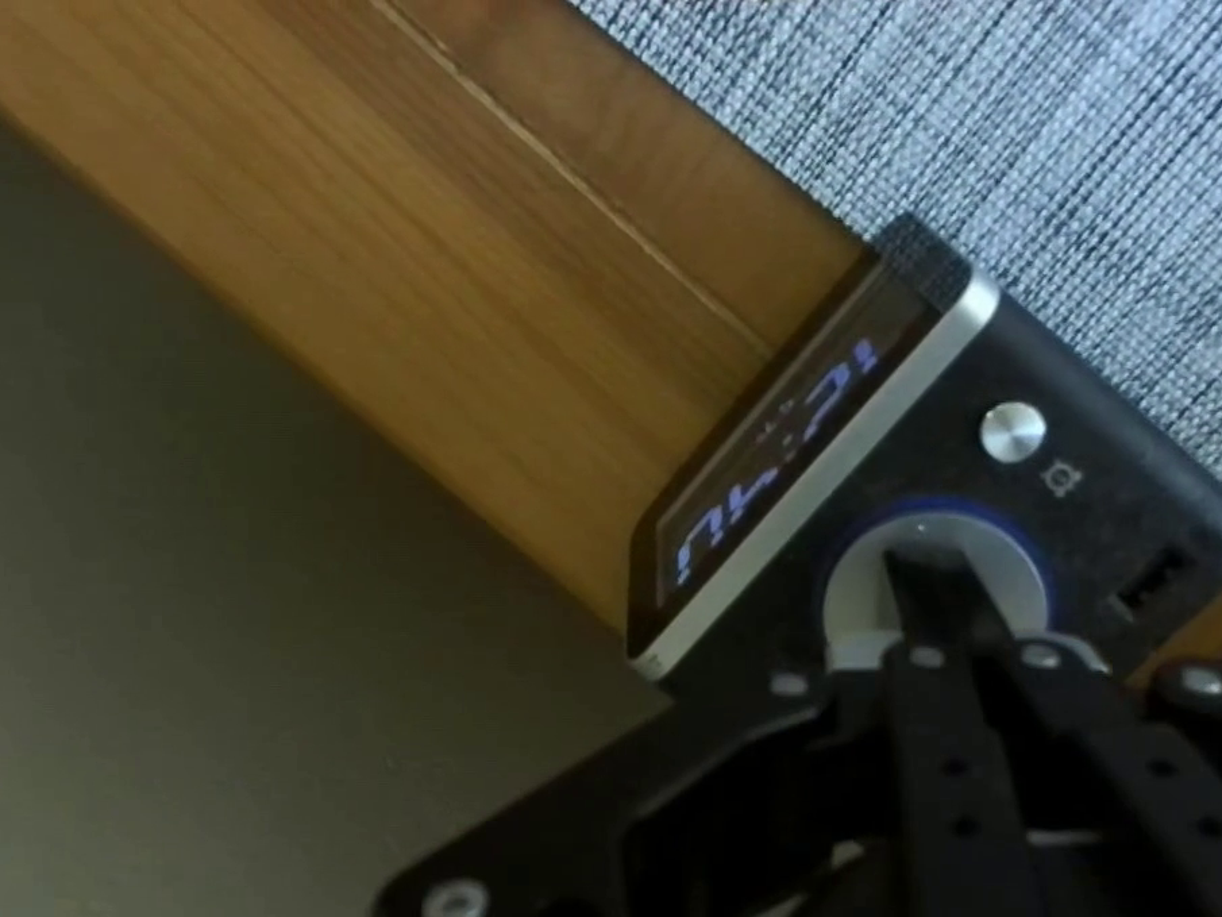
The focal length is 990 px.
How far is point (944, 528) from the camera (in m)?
0.168
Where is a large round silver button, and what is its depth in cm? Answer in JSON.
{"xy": [1012, 427], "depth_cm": 16.5}
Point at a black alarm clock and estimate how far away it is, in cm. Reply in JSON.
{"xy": [928, 434], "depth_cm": 16.7}
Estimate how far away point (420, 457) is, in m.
0.249
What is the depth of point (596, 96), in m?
0.221
